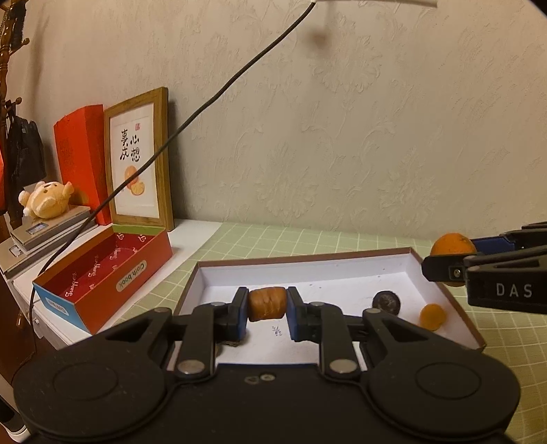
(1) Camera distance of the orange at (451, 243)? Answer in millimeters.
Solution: Approximately 155 mm
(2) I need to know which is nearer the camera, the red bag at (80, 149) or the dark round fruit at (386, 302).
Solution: The dark round fruit
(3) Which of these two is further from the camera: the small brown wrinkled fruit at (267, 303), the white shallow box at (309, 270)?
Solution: The white shallow box
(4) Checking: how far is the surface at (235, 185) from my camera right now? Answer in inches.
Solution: Approximately 23.3 in
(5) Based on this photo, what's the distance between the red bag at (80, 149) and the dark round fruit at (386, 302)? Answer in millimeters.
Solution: Approximately 837 mm
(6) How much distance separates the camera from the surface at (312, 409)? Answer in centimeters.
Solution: Approximately 4.5 cm
